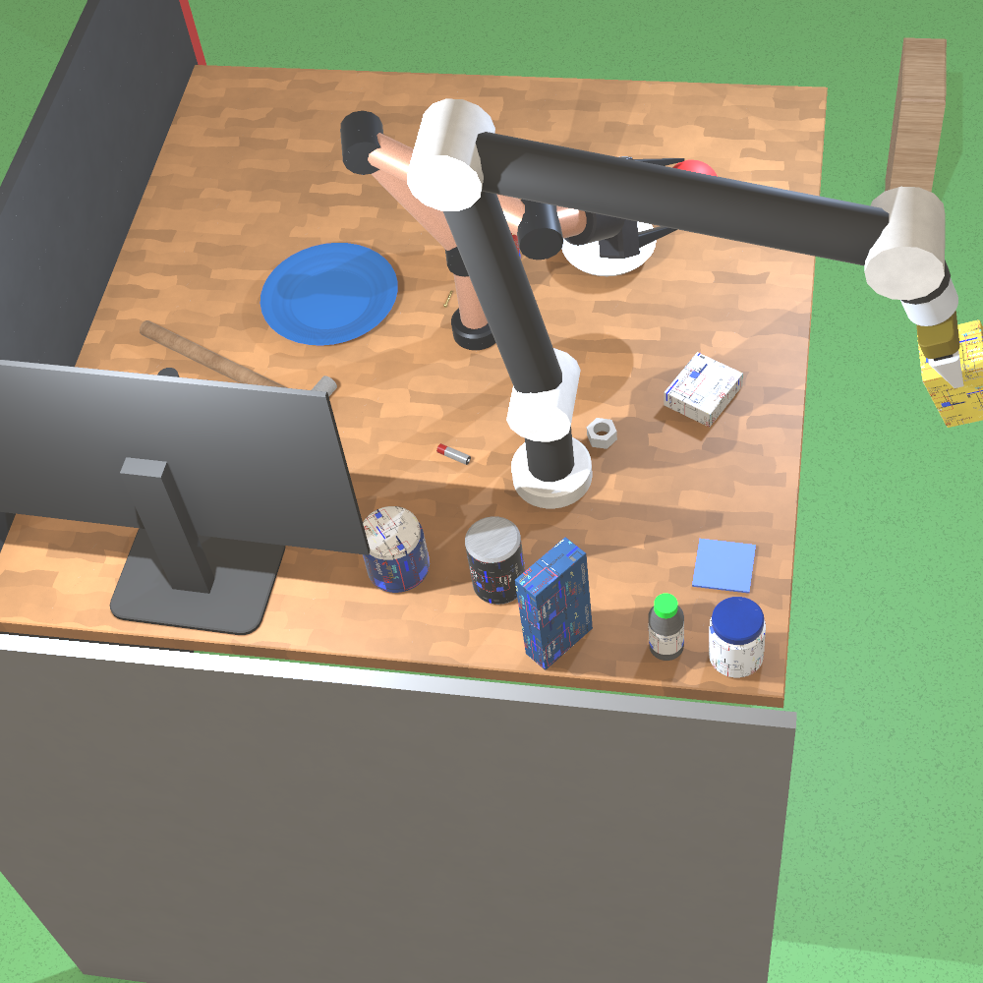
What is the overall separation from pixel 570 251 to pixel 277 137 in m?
0.597

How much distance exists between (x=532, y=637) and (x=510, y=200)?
0.566 meters

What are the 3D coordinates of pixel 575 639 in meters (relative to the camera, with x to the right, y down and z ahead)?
(0.111, 0.196, 2.217)

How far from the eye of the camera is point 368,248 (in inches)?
105.10

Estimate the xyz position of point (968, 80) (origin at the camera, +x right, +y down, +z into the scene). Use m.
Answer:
(1.139, -0.982, 3.994)

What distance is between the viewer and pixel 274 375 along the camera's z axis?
2.554 m

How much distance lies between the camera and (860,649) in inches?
122.52

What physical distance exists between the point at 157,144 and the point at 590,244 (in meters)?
0.786

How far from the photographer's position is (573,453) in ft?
7.773

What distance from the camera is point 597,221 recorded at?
7.203 ft

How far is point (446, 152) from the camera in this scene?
6.087 feet

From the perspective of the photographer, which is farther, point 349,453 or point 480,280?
point 349,453

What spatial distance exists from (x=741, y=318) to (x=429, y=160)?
81.6 centimetres

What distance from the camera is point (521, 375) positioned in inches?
85.24

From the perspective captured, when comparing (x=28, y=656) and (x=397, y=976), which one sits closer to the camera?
(x=28, y=656)

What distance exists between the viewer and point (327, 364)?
2.558 m

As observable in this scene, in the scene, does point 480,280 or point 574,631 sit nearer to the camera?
point 480,280
